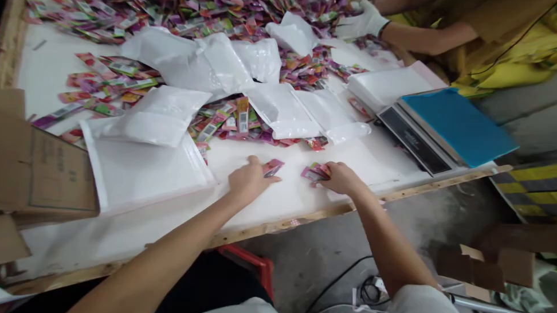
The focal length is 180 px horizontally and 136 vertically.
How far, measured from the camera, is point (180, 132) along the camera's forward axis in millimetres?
350

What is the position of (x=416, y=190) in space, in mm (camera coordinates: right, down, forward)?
(340, 111, 437)

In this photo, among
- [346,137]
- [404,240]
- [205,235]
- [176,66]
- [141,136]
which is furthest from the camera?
[346,137]

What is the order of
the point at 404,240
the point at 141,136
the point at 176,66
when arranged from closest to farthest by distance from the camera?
the point at 404,240
the point at 141,136
the point at 176,66

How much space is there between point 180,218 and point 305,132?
354mm

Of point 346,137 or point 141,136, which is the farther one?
point 346,137

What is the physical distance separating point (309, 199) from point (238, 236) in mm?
179

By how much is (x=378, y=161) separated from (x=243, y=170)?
1.234 ft

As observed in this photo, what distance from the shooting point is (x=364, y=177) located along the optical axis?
0.467 metres

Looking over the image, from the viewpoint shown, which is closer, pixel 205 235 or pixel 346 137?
pixel 205 235

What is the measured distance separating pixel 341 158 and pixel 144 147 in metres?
0.455

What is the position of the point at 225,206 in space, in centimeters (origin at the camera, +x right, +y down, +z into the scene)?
(-8.4, 10.5, 27.3)

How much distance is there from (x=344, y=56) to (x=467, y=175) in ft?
2.188

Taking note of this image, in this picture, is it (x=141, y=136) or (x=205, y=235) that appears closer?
(x=205, y=235)

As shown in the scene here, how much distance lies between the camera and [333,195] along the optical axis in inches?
16.30

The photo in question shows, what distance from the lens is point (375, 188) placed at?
17.89 inches

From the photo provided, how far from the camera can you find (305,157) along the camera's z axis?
0.455 meters

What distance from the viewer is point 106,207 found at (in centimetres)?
29.9

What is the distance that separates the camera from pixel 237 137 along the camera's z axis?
425 mm

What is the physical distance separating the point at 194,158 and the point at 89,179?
0.183 meters

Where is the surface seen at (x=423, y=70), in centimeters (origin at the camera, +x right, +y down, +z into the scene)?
(45.0, -34.8, 61.4)

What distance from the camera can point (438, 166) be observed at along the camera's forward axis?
444 mm

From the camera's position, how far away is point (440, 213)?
1.195m
